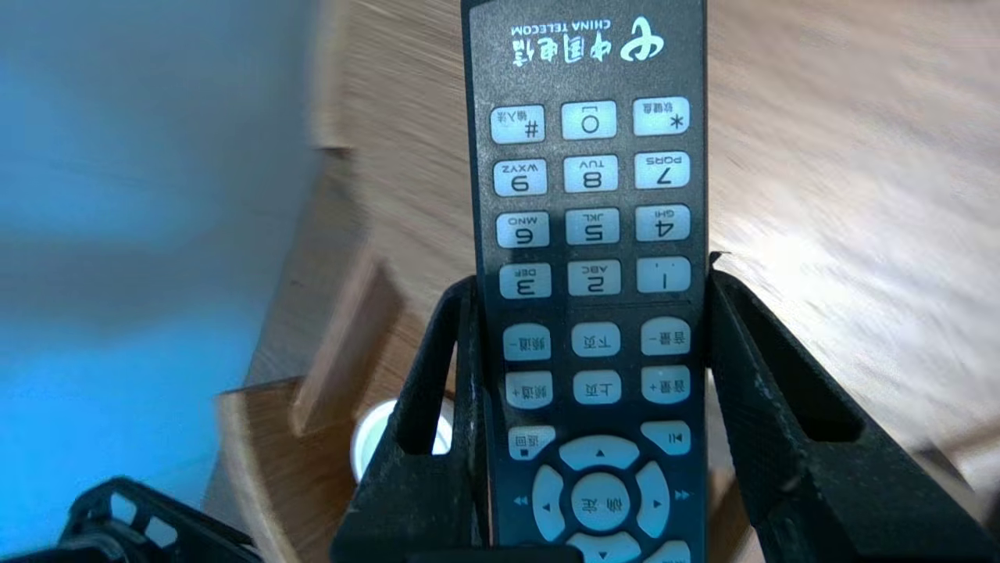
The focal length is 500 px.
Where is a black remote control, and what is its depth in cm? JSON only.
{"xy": [584, 67], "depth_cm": 9.4}
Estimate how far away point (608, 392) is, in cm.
10.4
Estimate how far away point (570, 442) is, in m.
0.106
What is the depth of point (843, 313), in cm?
20.5
